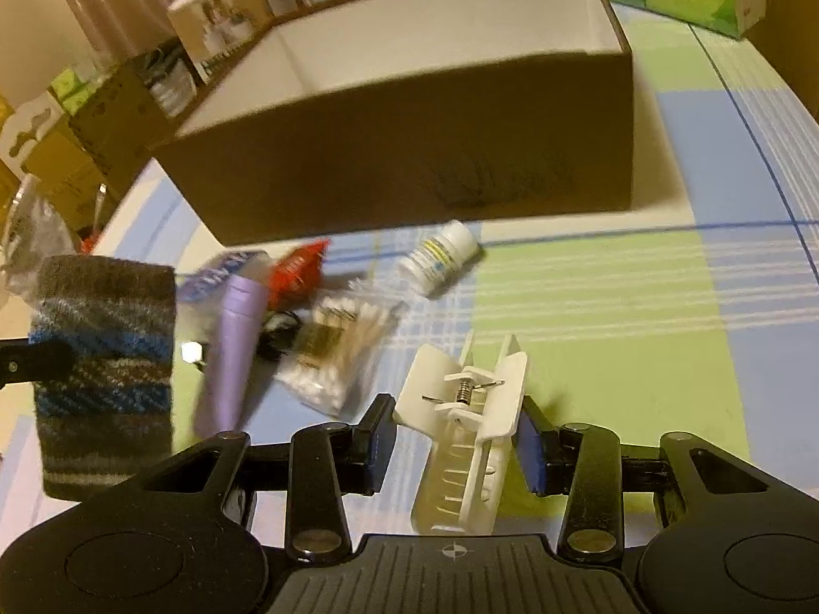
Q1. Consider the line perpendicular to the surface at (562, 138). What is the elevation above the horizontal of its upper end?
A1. 0 degrees.

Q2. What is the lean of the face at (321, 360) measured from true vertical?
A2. 83 degrees.

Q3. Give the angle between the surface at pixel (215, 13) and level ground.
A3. 90 degrees.

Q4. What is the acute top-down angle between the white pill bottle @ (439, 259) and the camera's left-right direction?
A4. 36 degrees.

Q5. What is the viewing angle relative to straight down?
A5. 40 degrees.

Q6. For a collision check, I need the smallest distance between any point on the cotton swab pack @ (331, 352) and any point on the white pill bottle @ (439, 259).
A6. 0.017 m.

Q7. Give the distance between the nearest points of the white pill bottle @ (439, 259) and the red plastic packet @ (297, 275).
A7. 0.049 m.

